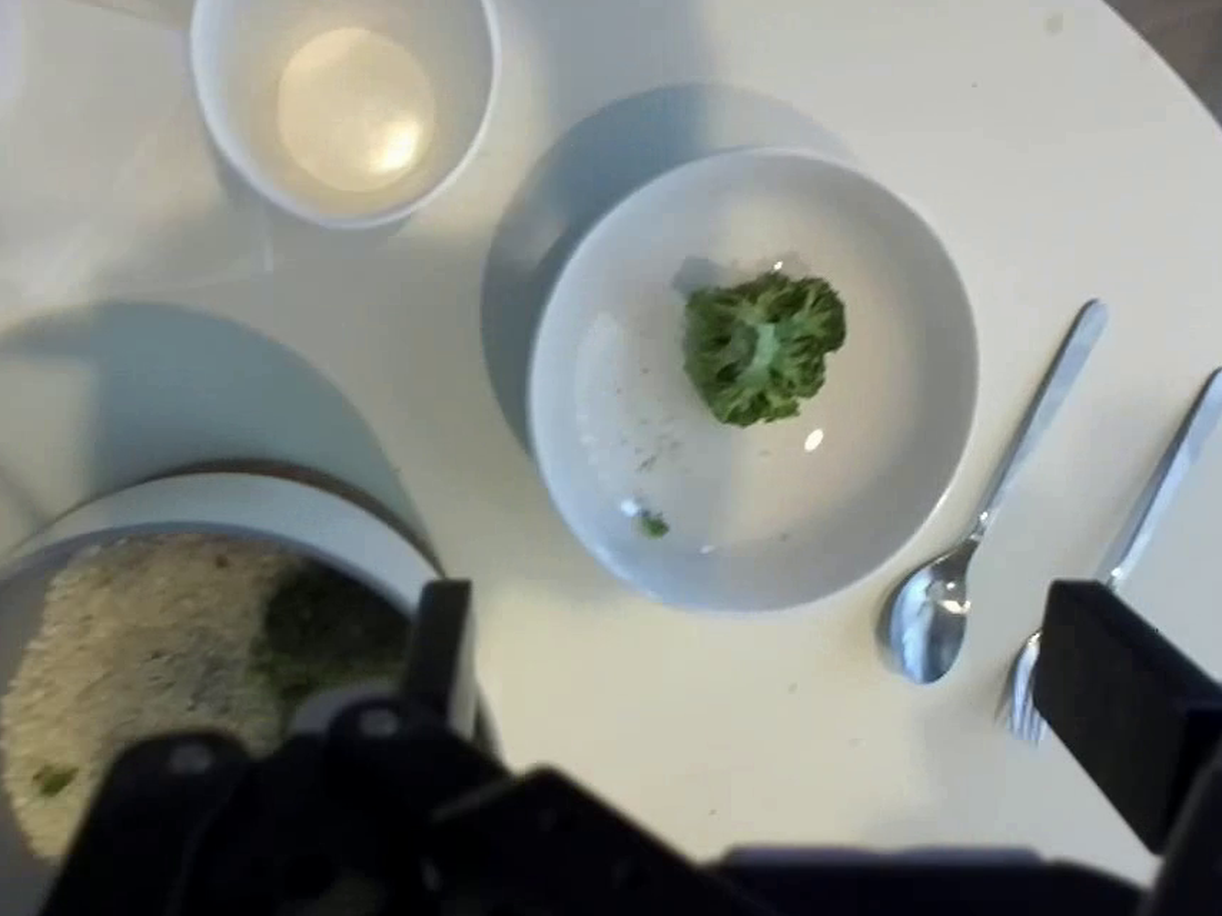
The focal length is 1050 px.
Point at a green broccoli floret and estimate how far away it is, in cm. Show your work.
Location: (767, 325)
Edges: (685, 368), (845, 328)
Span in the image = sqrt((845 - 685)^2 + (368 - 328)^2) = 165 px
True span: about 6.4 cm
Distance from the camera = focal length * true span / span in the image = 1050 * 6.4 / 165 = 40.7 cm
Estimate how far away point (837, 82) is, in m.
0.428
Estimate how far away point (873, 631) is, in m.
0.486
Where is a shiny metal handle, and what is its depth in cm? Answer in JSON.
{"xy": [1212, 401], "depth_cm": 48.4}
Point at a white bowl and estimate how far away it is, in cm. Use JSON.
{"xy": [793, 501], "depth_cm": 45.1}
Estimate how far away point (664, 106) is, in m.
0.419
